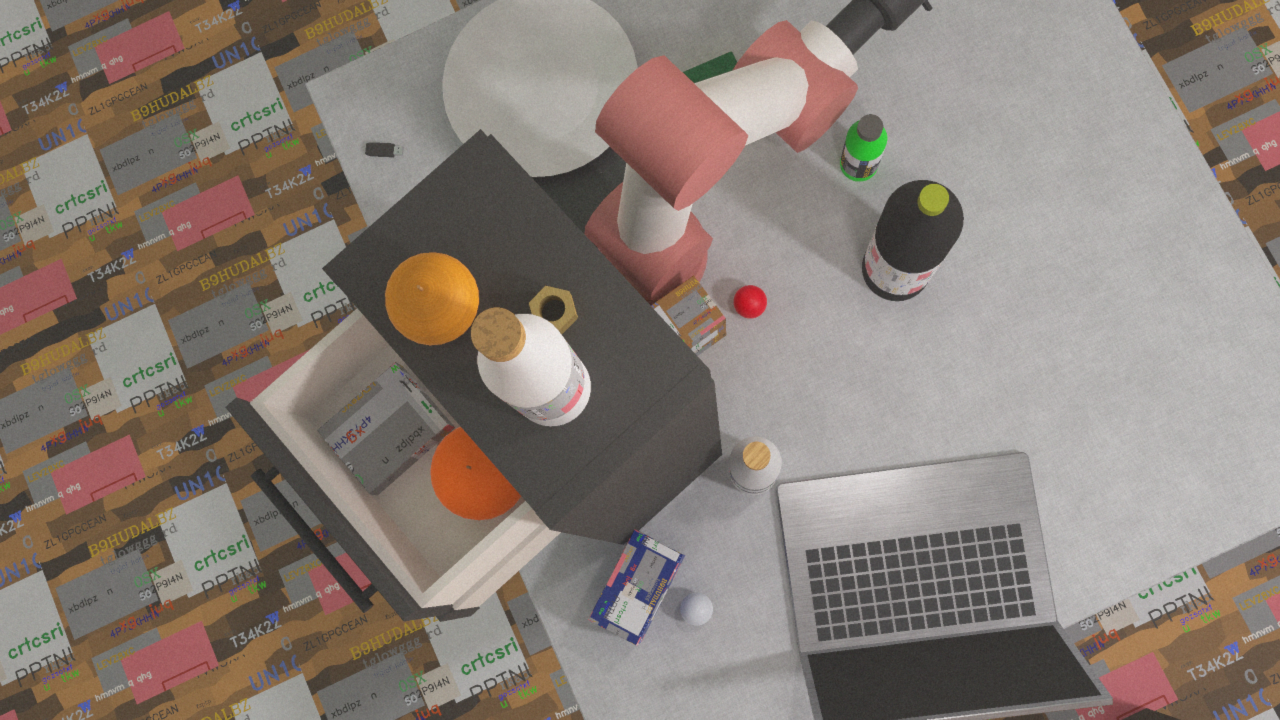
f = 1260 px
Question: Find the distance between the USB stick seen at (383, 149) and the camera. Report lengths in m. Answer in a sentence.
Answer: Its depth is about 1.68 m.

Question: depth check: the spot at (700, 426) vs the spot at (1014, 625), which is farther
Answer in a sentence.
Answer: I think the spot at (1014, 625).

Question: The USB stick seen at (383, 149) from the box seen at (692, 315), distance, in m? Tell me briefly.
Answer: approx 0.50 m

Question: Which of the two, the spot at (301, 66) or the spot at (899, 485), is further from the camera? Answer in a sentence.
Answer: The spot at (301, 66) sits farther back.

